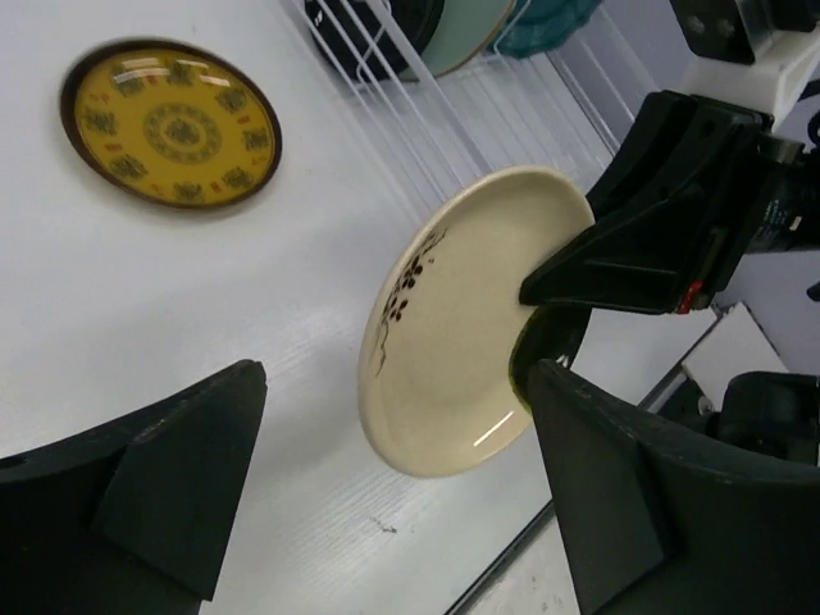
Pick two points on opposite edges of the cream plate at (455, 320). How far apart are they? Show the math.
True size ≈ 13.9 cm
Edges: (417, 477), (511, 168)
Size in the image = √((511 - 417)² + (477 - 168)²) = 323 px
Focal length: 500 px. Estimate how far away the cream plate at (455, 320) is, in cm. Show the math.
Depth = focal length × true size / size in the image = 500 × 13.9 / 323 = 21.5 cm
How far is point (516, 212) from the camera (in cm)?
22.2
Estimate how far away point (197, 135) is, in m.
0.39
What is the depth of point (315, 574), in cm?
32.2
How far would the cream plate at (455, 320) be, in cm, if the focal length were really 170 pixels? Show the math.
Depth = focal length × true size / size in the image = 170 × 13.9 / 323 = 7.3 cm
